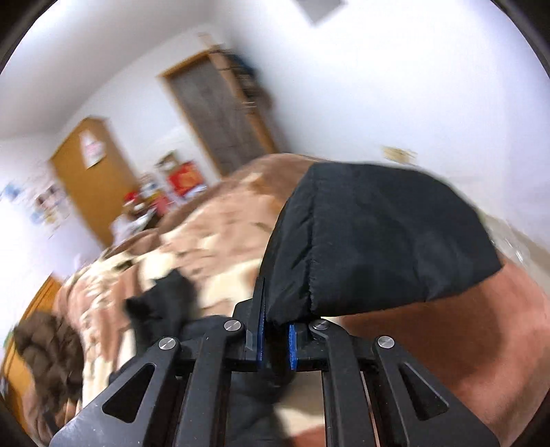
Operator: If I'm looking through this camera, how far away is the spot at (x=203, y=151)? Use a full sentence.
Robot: Along the camera's viewing axis, the spot at (x=203, y=151) is 253.8 centimetres out.
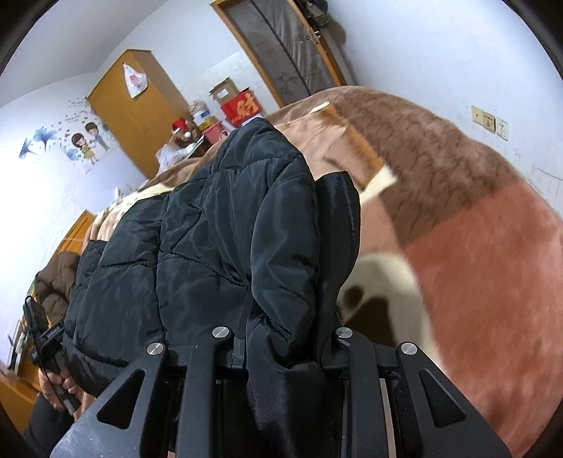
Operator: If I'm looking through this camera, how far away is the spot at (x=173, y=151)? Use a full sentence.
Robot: Along the camera's viewing axis, the spot at (x=173, y=151) is 174.0 centimetres out.
